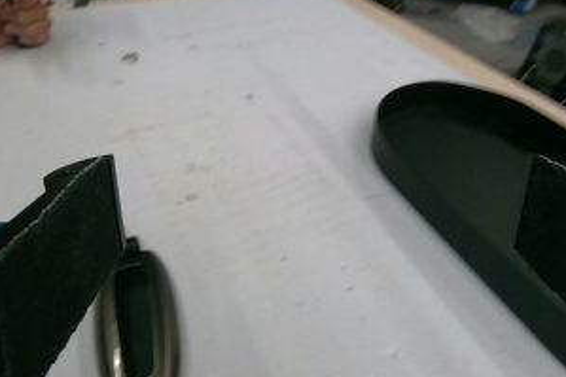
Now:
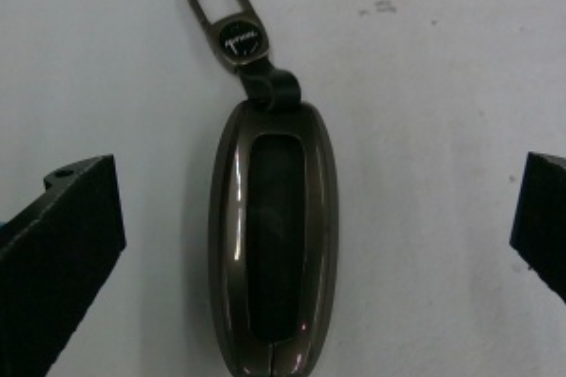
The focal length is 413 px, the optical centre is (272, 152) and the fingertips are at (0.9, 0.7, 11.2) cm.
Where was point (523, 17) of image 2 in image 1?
[268, 182]
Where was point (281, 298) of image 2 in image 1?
[143, 355]
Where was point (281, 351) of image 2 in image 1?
out of view
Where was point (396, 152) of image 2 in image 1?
[212, 265]
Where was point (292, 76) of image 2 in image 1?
[135, 236]
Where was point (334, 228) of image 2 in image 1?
[178, 311]
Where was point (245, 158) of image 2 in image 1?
[112, 286]
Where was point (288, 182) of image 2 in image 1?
[142, 300]
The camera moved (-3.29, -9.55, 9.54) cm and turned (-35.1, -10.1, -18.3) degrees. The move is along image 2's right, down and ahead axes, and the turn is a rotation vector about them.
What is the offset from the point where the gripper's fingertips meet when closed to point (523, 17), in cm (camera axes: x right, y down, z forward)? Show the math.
Match in image 1: (268, 182)
Lens distortion: small
Without the rotation = (268, 182) rotated by (35.1, 10.1, 18.3) degrees = (383, -83)
Parallax in x = 383 - 523 = -140 px
Pixels from centre = 383 - 272 = 111 px
Depth = (focal length × move right - pixels from centre × move ahead) / parallax = (413 × (-3.29) - 111 × 9.54) / (-140) = (-1358.77 - 1058.94) / (-140) = -2417.71 / (-140) = 17.3 cm
Right of the camera = (x - centre x) × depth / focal length = (523 - 272) × 17.3 / 413 = 10.5 cm
Down from the camera = (y - centre y) × depth / focal length = (17 - 152) × 17.3 / 413 = -5.7 cm
Offset = (right, down, depth) - fingertips = (10.5, -5.7, 17.3) - (0.9, 0.7, 11.2) = (9.6, -6.4, 6.1) cm
Between the fingers? no
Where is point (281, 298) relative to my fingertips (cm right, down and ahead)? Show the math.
Match in image 1: (143, 355)
Lens distortion: small
Without the rotation = (143, 355) rotated by (35.1, 10.1, 18.3) degrees = (214, 54)
Parallax in y = 54 - 298 = -244 px
Pixels from centre = 54 - 152 = -98 px
Depth = (focal length × move down - pixels from centre × move ahead) / parallax = (413 × (-9.55) - (-98) × 9.54) / (-244) = (-3944.15 - (-934.92)) / (-244) = -3009.23 / (-244) = 12.3 cm
Right of the camera = (x - centre x) × depth / focal length = (281 - 272) × 12.3 / 413 = 0.3 cm
Down from the camera = (y - centre y) × depth / focal length = (298 - 152) × 12.3 / 413 = 4.3 cm
Offset = (right, down, depth) - fingertips = (0.3, 4.3, 12.3) - (0.9, 0.7, 11.2) = (-0.6, 3.6, 1.1) cm
Between the fingers? no
